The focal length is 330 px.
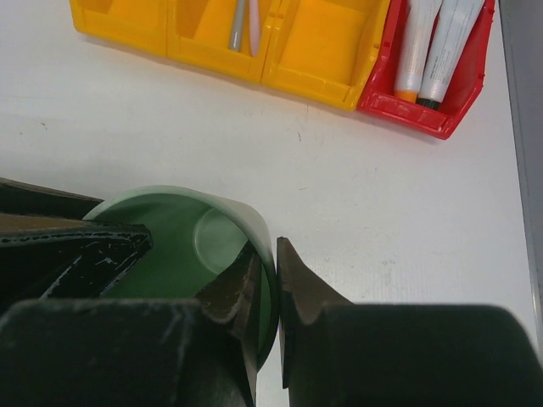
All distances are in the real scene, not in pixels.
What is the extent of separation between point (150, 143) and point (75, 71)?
5.58 inches

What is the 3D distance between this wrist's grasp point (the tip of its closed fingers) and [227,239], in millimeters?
73

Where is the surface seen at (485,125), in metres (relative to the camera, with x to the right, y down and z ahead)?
(0.288, -0.109, 0.442)

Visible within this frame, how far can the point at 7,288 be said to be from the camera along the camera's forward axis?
99 millimetres

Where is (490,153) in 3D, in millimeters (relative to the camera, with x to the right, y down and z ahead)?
(289, -70, 434)

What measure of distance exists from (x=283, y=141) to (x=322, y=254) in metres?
0.150

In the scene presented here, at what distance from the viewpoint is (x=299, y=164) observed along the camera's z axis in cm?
41.4

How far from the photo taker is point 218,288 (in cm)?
8.7

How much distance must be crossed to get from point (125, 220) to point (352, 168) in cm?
32.5

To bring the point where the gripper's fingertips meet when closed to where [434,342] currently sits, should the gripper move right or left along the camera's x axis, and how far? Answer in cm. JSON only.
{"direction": "right", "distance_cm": 1.7}

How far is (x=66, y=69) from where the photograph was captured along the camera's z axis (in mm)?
423

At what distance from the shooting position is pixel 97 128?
1.342ft

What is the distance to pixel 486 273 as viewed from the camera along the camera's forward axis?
1.312 feet

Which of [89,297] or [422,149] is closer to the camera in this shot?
[89,297]

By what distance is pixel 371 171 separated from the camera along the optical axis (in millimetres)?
418

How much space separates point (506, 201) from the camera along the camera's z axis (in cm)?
42.1

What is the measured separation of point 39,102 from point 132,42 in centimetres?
14.1

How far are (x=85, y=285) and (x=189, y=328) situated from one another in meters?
0.119

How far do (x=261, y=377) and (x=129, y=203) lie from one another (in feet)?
0.989

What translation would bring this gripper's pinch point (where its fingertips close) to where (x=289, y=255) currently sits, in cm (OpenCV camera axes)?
(0.7, 0.0, -3.3)

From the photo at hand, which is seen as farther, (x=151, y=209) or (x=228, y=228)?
(x=228, y=228)

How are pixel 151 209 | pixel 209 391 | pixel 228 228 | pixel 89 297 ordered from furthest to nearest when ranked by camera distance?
pixel 228 228 > pixel 151 209 > pixel 89 297 > pixel 209 391

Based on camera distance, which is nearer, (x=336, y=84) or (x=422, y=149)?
(x=336, y=84)

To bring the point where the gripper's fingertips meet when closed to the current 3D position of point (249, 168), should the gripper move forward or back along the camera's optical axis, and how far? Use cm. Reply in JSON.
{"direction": "forward", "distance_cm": 26.0}

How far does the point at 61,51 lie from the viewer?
42.7cm

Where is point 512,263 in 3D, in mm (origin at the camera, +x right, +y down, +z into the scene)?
(297, 71, 404)

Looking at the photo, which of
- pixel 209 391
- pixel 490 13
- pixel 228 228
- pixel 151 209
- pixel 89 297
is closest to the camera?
pixel 209 391
